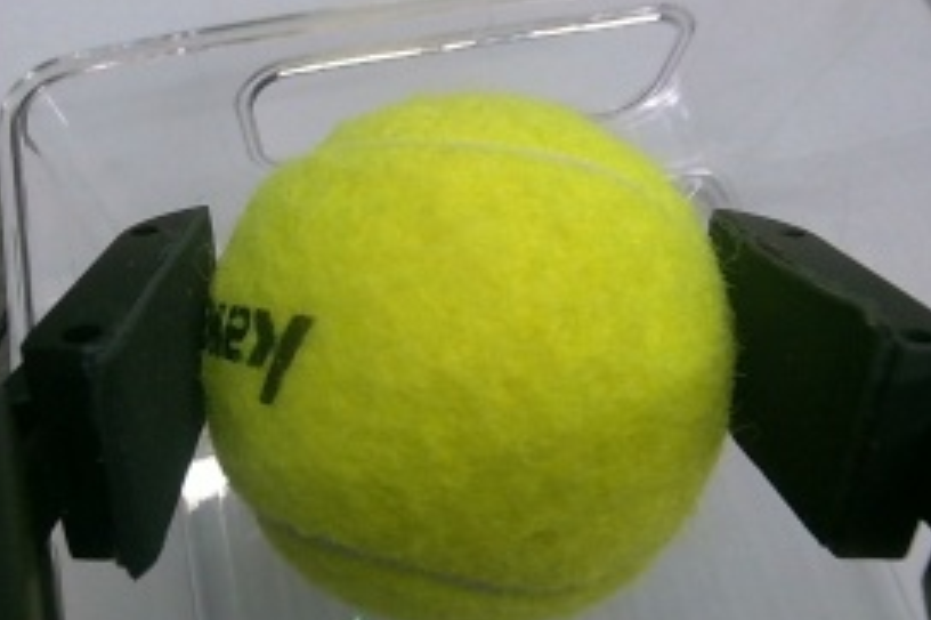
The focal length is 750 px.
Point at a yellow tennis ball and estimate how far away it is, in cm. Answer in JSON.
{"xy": [463, 354], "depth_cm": 7.8}
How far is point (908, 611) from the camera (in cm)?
16.2
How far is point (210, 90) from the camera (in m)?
0.13
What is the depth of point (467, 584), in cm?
8.7
